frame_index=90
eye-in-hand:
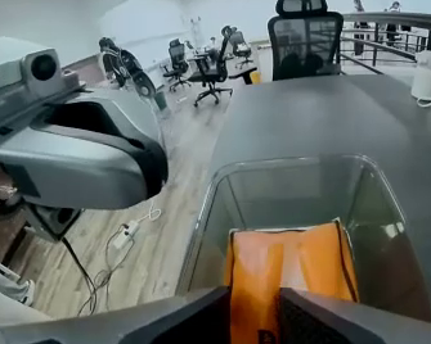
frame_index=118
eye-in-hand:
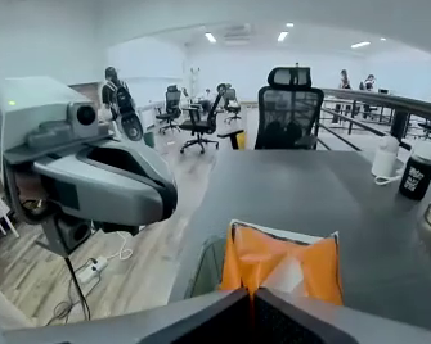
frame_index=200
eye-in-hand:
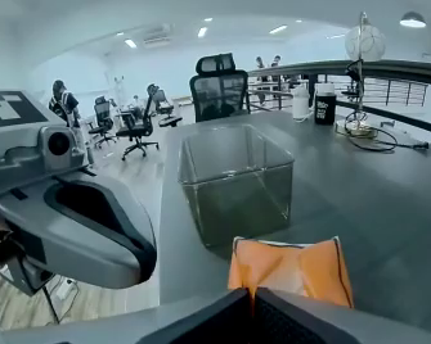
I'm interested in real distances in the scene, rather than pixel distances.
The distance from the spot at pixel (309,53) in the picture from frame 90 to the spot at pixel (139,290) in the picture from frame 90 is 193.0 cm.
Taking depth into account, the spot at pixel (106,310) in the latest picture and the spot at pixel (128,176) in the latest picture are 189.2 cm apart.
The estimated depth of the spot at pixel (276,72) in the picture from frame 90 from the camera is 131.6 cm.
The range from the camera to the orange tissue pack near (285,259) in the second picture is 10.7 cm.
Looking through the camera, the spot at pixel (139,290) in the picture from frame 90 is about 112.1 cm away.
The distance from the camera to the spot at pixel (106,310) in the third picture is 100.0 cm.
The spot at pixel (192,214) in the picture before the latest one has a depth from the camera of 181.5 cm.
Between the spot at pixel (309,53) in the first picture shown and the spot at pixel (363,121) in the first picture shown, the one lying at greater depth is the spot at pixel (309,53) in the first picture shown.
